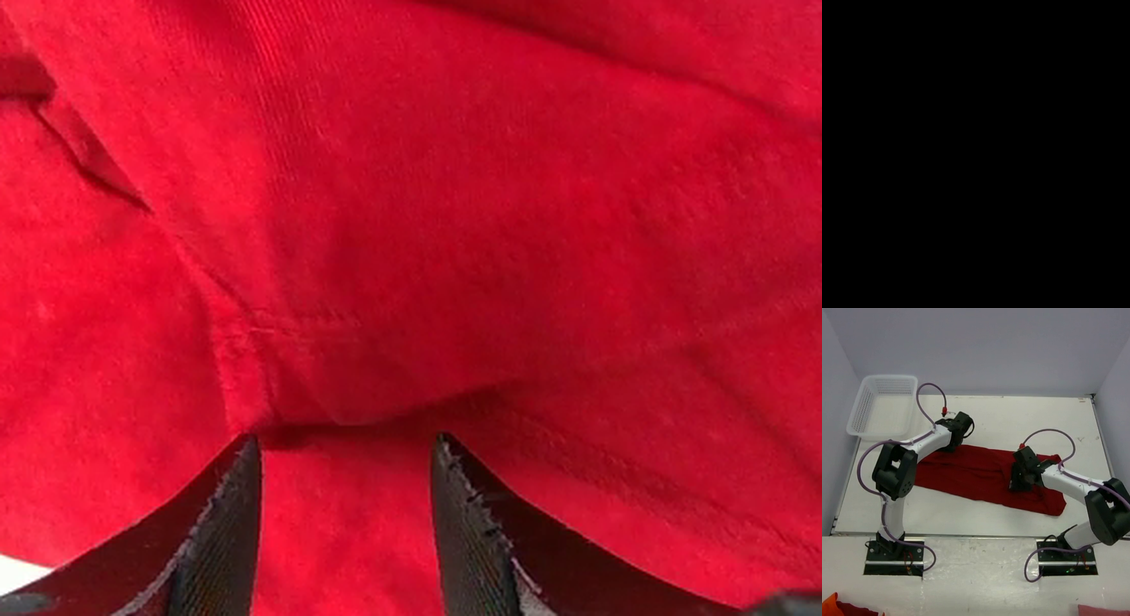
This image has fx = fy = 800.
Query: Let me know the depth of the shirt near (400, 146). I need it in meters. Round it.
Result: 0.12
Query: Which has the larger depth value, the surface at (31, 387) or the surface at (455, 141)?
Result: surface at (31, 387)
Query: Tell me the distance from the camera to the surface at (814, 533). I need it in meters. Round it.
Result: 0.15
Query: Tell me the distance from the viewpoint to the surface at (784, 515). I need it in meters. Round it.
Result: 0.15
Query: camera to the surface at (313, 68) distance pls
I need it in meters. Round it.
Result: 0.11
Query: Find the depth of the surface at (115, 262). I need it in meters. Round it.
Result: 0.15
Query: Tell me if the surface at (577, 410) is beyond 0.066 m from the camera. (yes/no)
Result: yes
